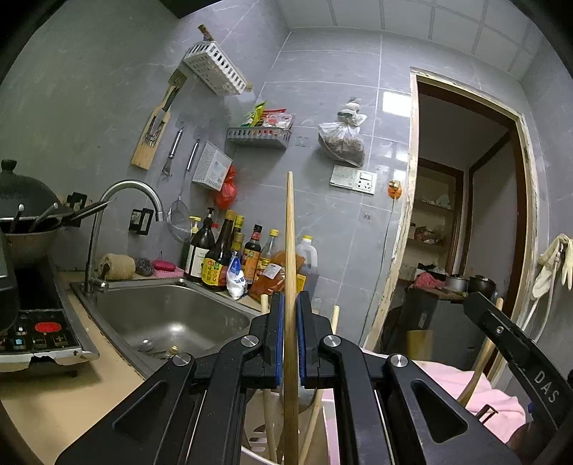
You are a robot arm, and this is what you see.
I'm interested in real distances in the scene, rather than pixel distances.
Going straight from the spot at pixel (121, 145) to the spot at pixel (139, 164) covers 3 inches.
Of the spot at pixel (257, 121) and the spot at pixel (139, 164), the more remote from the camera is the spot at pixel (257, 121).
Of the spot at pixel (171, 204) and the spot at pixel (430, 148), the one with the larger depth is the spot at pixel (430, 148).
